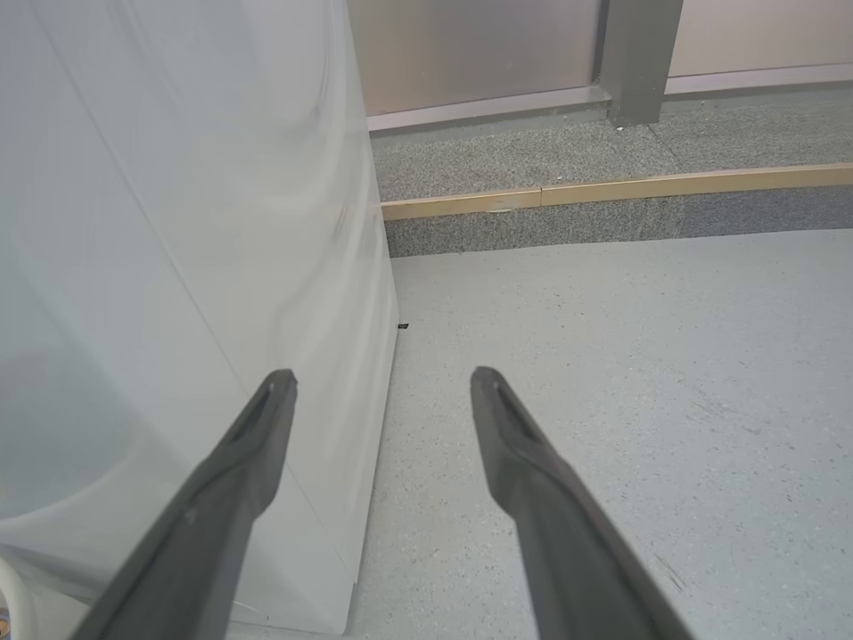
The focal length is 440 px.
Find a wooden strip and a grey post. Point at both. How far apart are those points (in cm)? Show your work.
Wooden strip: pixel (487, 201), depth: about 77.7 cm
Grey post: pixel (641, 28), depth: about 77.8 cm
Offset across the image: about 43.2 cm
Depth offset = 77.8 - 77.7 = 0.1 cm
Distance = sqrt(offset across the image^2 + depth offset^2) = sqrt(43.2^2 + 0.1^2) = 43.2 cm
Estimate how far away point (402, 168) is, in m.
0.89
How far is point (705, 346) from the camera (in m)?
0.59
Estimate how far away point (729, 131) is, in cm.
80.0
